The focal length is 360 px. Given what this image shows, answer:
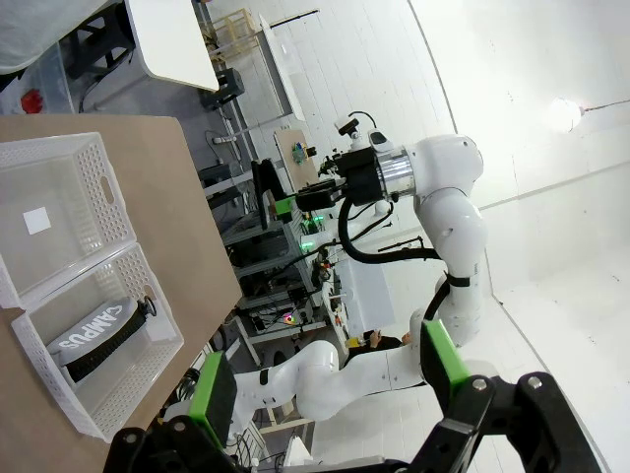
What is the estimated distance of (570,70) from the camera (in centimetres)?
311.2

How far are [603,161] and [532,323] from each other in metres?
2.265

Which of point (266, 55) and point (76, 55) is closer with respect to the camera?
point (76, 55)

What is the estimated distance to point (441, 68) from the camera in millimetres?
3468

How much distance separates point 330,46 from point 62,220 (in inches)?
149.27

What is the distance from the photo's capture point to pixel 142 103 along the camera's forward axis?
2260 mm

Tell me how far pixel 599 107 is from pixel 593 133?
34.7 centimetres

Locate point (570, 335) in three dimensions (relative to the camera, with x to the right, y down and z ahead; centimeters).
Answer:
(267.7, 98.1, 302.6)

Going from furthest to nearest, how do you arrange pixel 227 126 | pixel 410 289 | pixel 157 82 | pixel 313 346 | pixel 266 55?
pixel 410 289, pixel 227 126, pixel 266 55, pixel 157 82, pixel 313 346

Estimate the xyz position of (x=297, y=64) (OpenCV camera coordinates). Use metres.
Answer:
(-0.216, -1.998, 3.689)

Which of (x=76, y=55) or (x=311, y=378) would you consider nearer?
(x=311, y=378)

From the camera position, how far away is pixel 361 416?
11.349ft

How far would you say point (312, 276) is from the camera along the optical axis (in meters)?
2.675

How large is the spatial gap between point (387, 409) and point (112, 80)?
376.2 centimetres

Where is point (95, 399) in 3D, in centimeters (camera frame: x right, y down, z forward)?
(-35.3, 25.1, 45.7)

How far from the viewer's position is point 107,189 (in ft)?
2.032

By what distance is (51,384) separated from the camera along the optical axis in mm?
365

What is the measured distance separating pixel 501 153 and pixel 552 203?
950mm

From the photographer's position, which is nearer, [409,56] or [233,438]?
[233,438]

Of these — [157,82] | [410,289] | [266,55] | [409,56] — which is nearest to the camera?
[157,82]

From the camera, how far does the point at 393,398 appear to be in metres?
3.515

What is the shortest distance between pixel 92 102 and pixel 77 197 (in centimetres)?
155.5

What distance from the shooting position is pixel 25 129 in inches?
16.87
